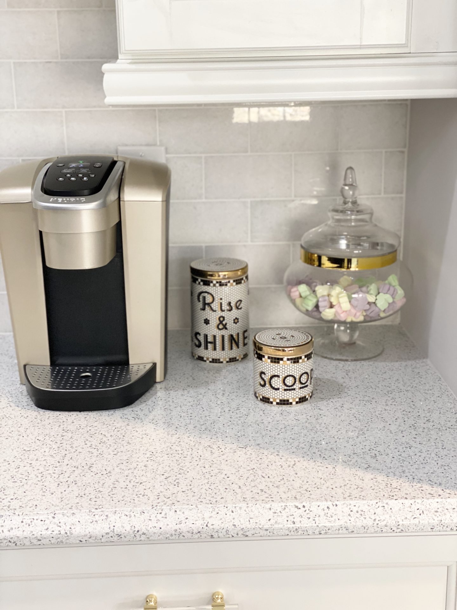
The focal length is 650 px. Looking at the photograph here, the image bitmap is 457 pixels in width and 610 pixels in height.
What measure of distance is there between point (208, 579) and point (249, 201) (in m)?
0.75

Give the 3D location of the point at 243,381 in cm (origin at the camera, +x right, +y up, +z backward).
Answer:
(3, -13, -111)

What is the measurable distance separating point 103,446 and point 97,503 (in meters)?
0.14

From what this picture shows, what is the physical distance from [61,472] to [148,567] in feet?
0.54

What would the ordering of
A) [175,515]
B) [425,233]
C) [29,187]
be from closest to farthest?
[175,515] < [29,187] < [425,233]

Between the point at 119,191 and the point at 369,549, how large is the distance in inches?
24.2

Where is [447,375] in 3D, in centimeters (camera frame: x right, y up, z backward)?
(37, -12, -108)

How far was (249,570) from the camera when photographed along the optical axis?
80 cm

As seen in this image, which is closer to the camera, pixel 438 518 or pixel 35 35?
pixel 438 518

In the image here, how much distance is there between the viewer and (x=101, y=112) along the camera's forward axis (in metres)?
1.26

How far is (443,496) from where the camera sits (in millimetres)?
775

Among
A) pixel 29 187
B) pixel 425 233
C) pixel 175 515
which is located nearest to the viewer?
pixel 175 515

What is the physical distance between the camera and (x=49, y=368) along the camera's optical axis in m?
1.07

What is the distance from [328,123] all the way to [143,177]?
1.48 ft

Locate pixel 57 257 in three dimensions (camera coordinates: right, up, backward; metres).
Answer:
(-0.24, 0.07, -0.90)

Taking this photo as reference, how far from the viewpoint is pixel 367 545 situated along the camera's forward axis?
787 mm

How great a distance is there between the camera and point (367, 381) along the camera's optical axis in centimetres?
110

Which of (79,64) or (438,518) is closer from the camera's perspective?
(438,518)

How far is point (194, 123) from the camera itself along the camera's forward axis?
1270 millimetres

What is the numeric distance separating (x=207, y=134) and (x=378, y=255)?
42cm

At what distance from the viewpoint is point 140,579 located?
80cm

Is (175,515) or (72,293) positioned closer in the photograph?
(175,515)

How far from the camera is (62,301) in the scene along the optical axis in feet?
3.46
